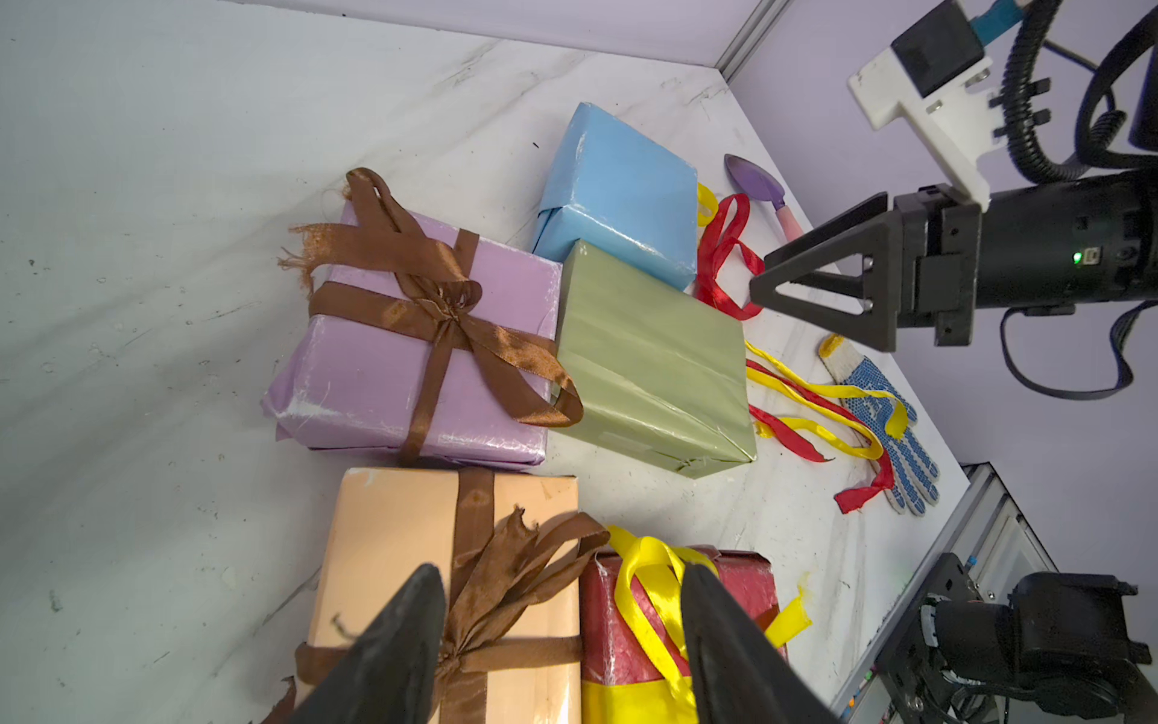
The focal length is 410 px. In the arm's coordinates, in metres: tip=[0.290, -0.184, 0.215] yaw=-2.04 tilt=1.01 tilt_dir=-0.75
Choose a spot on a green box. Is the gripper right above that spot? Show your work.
Green box: at (649, 350)
Spot straight below the gripper: (442, 586)
Gap right in the picture ≈ 0.123 m
Gap up in the picture ≈ 0.149 m
Picture right, in the arm's axes = (cos(yaw), sin(yaw)) = (cos(-2.04), sin(-2.04)) = (-0.452, -0.892)
Picture up, in the arm's axes = (-sin(yaw), cos(yaw)) = (0.892, -0.452)
Move = gap right × picture right + gap up × picture up = 0.123 × (-0.452, -0.892) + 0.149 × (0.892, -0.452) = (0.077, -0.177) m
Target = tip + move = (0.290, -0.184) + (0.077, -0.177) = (0.367, -0.361) m
Distance to move = √(0.077² + (-0.177)²) = 0.193 m
Lined up (within 0.02 m)? 0.193 ≥ 0.02, so no
